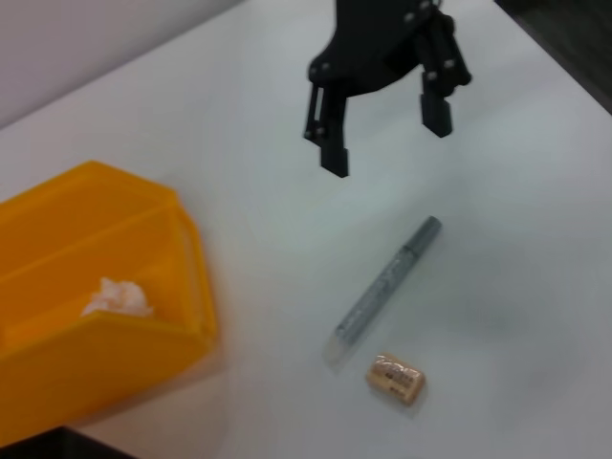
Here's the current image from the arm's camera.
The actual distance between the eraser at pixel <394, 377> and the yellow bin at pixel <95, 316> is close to 19.0 cm.
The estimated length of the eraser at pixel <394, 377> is 3.5 cm.
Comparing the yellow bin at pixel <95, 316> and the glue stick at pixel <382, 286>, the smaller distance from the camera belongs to the yellow bin.
